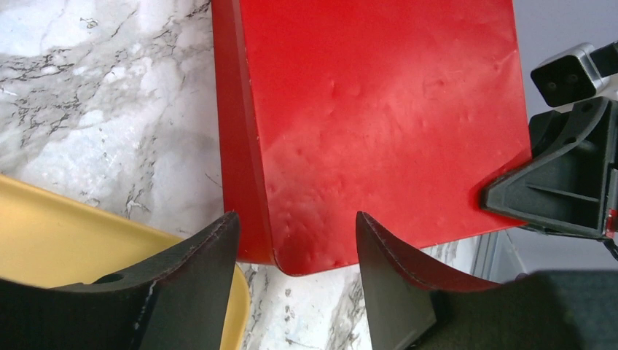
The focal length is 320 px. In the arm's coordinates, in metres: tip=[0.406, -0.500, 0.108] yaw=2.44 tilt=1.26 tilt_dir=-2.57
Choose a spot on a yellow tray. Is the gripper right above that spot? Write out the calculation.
Yellow tray: at (58, 247)
Going straight down, the gripper lands at: (272, 222)
Error right in the image ≈ -0.081 m
Error up in the image ≈ -0.013 m
Image right, in the arm's axes = (cos(yaw), sin(yaw)) = (cos(2.44), sin(2.44)) = (-0.764, 0.645)
Image up, in the arm's axes = (-sin(yaw), cos(yaw)) = (-0.645, -0.764)
Move = error right × image right + error up × image up = -0.081 × (-0.764, 0.645) + (-0.013) × (-0.645, -0.764) = (0.070, -0.042) m
New position = tip + move = (0.406, -0.500) + (0.070, -0.042) = (0.476, -0.542) m
Distance to move = √(0.070² + (-0.042)²) = 0.082 m
Lined up (within 0.02 m)? 0.082 ≥ 0.02, so no
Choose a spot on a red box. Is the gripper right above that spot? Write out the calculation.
Red box: at (374, 122)
Going straight down, the gripper lands at: (272, 222)
Error right in the image ≈ 0.048 m
Error up in the image ≈ 0.060 m
Image right, in the arm's axes = (cos(yaw), sin(yaw)) = (cos(2.44), sin(2.44)) = (-0.764, 0.645)
Image up, in the arm's axes = (-sin(yaw), cos(yaw)) = (-0.645, -0.764)
Move = error right × image right + error up × image up = 0.048 × (-0.764, 0.645) + 0.060 × (-0.645, -0.764) = (-0.075, -0.015) m
New position = tip + move = (0.406, -0.500) + (-0.075, -0.015) = (0.331, -0.515) m
Distance to move = √((-0.075)² + (-0.015)²) = 0.076 m
Lined up (within 0.02 m)? 0.076 ≥ 0.02, so no
